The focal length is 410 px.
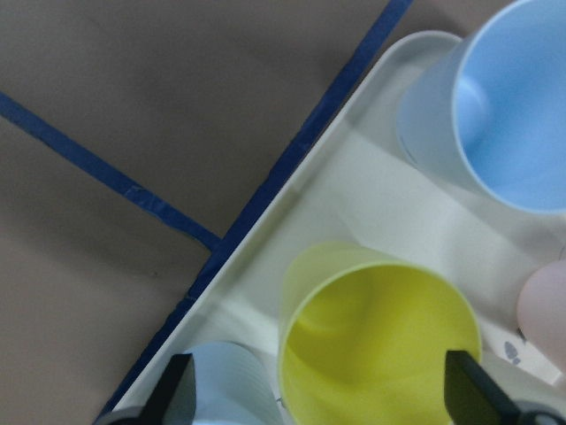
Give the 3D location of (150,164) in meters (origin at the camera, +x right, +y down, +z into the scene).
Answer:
(-0.070, -0.026, 0.213)

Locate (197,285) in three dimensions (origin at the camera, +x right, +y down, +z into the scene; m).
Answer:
(-0.048, 0.039, 0.224)

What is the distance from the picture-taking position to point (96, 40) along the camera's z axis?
0.20 meters

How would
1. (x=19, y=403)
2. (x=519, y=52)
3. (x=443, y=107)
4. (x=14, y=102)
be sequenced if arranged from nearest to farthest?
(x=443, y=107), (x=519, y=52), (x=14, y=102), (x=19, y=403)

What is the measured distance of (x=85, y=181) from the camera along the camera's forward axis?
210mm

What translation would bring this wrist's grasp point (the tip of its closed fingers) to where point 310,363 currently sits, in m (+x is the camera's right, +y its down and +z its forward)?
(0.000, 0.016, 0.042)

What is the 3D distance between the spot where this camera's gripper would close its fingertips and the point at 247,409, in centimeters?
3.2

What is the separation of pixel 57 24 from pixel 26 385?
7.45 inches

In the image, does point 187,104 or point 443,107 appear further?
point 187,104

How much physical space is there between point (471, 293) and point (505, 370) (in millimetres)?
47

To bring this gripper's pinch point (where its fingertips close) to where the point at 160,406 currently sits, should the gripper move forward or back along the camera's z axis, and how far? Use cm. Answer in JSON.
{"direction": "back", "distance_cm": 4.8}

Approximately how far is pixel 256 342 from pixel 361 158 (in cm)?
11.6

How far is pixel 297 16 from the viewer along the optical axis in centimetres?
21.1

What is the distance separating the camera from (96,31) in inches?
7.94

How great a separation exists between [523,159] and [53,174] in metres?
0.23

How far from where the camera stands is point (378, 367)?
0.19m

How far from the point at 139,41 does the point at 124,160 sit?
0.06 m

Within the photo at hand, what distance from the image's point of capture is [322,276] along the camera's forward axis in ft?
0.52

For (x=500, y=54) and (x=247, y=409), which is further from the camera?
(x=500, y=54)

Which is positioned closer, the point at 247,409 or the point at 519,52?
the point at 247,409

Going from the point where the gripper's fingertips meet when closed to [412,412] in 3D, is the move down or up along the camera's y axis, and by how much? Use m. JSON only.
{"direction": "down", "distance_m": 0.024}

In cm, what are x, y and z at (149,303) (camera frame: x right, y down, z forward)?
(-7.4, 4.8, 22.2)

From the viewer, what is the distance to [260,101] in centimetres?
21.4

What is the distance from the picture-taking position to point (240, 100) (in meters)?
0.21

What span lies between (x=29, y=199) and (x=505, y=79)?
243 mm

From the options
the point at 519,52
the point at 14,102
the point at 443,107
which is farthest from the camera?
the point at 14,102

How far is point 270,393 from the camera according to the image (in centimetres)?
19.2
